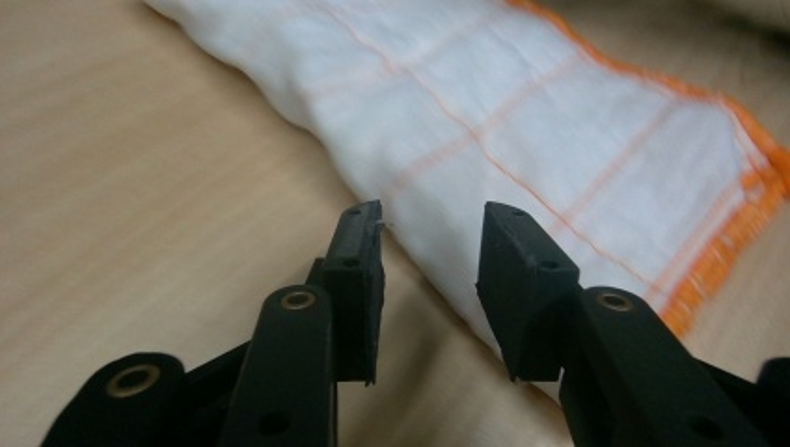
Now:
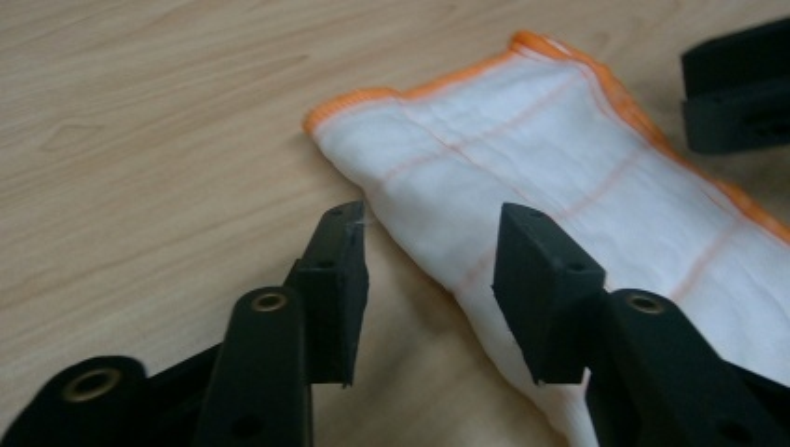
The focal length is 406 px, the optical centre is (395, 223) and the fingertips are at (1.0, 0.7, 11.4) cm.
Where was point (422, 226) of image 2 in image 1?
[215, 29]
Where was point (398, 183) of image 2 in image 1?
[199, 7]
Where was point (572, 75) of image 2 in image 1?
out of view
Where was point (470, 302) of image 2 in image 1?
[256, 73]
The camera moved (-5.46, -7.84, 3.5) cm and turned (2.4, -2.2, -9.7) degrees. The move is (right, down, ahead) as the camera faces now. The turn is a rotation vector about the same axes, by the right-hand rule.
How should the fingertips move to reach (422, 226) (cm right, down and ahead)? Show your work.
In image 1: (215, 29)
Lens distortion: small
With the camera's turn undone = (215, 29) rotated by (-2.4, 2.2, 9.7) degrees = (269, 27)
Disparity in y = 27 - 226 = -199 px
Pixels from centre = 27 - 223 = -196 px
Depth = (focal length * move down - pixels from centre * move ahead) / disparity = (406 * (-7.84) - (-196) * 3.5) / (-199) = (-3183.04 - (-686)) / (-199) = -2497.04 / (-199) = 12.5 cm
Right of the camera = (x - centre x) * depth / focal length = (422 - 395) * 12.5 / 406 = 0.8 cm
Down from the camera = (y - centre y) * depth / focal length = (226 - 223) * 12.5 / 406 = 0.1 cm
From the fingertips = (right, down, depth) - fingertips = (0.8, 0.1, 12.5) - (1.0, 0.7, 11.4) = (-0.2, -0.6, 1.1) cm
Between the fingers? maybe
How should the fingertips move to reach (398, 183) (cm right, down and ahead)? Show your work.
In image 1: (199, 7)
Lens distortion: small
With the camera's turn undone = (199, 7) rotated by (-2.4, 2.2, 9.7) degrees = (258, 4)
Disparity in y = 4 - 183 = -179 px
Pixels from centre = 4 - 223 = -219 px
Depth = (focal length * move down - pixels from centre * move ahead) / disparity = (406 * (-7.84) - (-219) * 3.5) / (-179) = (-3183.04 - (-766.5)) / (-179) = -2416.54 / (-179) = 13.5 cm
Right of the camera = (x - centre x) * depth / focal length = (398 - 395) * 13.5 / 406 = 0.1 cm
Down from the camera = (y - centre y) * depth / focal length = (183 - 223) * 13.5 / 406 = -1.3 cm
From the fingertips = (right, down, depth) - fingertips = (0.1, -1.3, 13.5) - (1.0, 0.7, 11.4) = (-0.9, -2.0, 2.1) cm
Between the fingers? no
